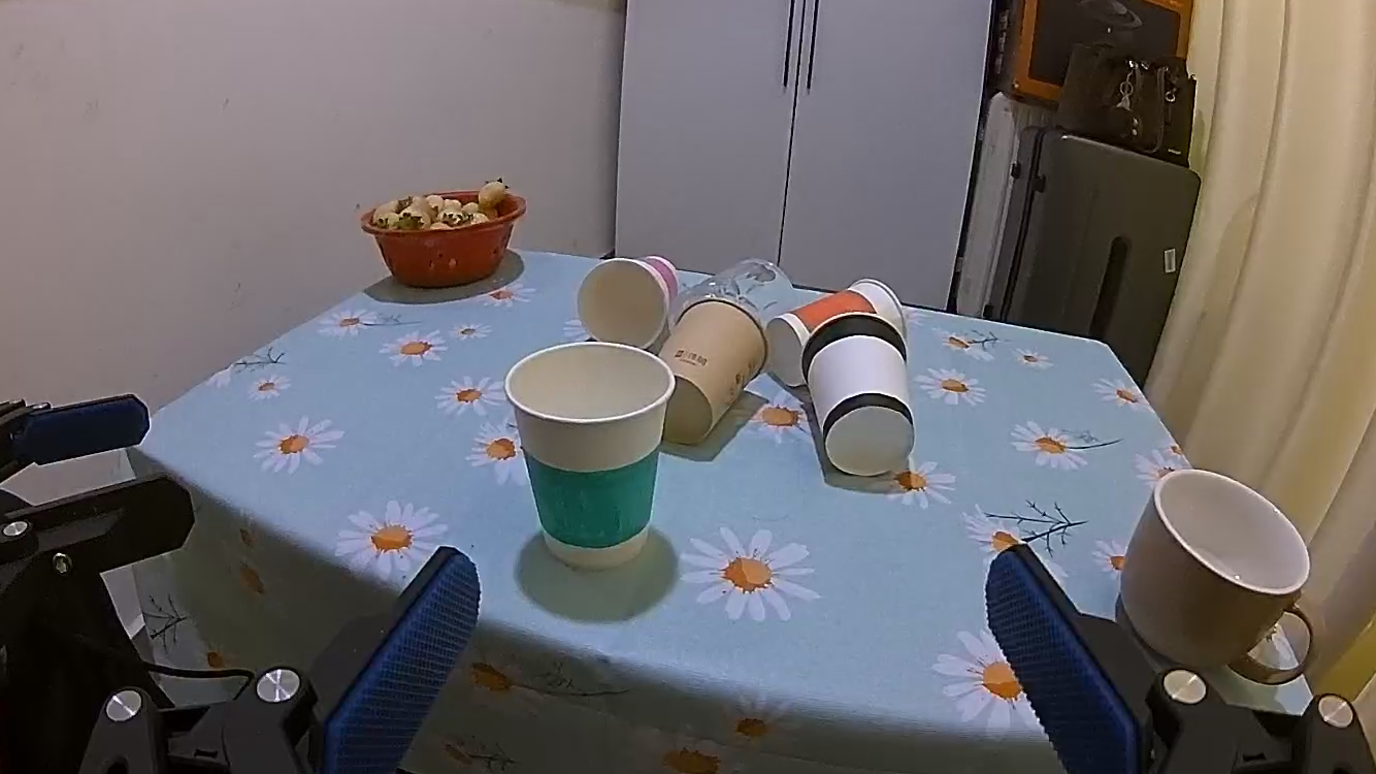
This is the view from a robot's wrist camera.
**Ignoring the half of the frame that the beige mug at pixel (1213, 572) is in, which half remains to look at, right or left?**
left

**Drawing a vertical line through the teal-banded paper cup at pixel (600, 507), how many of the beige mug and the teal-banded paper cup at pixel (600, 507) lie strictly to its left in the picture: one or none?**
none

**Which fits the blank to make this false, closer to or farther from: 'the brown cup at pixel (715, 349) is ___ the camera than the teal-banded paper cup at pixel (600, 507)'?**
closer to

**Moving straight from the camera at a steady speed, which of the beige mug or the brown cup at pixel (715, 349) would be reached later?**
the brown cup

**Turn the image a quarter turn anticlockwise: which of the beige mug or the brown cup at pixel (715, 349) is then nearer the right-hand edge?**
the beige mug

